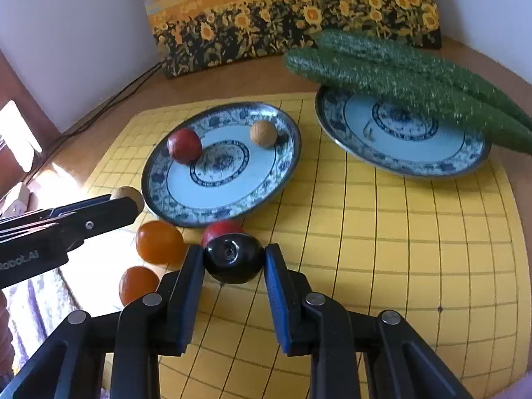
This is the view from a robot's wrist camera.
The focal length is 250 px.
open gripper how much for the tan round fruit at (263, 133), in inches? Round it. 1 inch
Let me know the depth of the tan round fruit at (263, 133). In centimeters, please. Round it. 21 centimeters
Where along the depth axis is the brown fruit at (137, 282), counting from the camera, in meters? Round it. 0.14 meters
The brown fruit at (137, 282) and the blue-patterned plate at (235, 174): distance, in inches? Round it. 5 inches
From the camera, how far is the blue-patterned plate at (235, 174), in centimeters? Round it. 21 centimeters
